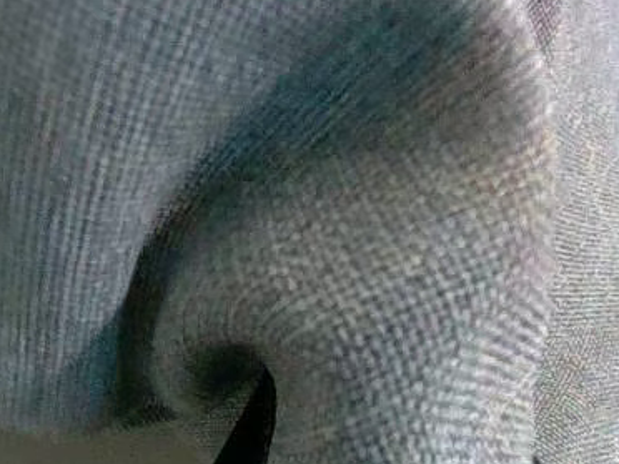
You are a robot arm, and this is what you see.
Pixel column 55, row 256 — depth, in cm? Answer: 6.1cm
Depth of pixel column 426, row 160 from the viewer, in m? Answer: 0.059m
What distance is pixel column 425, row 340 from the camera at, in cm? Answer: 5.5cm
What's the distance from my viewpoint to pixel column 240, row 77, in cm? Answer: 6.1cm
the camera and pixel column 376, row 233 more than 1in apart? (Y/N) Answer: Y
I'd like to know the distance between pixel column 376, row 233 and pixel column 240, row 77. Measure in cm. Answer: 1.8cm
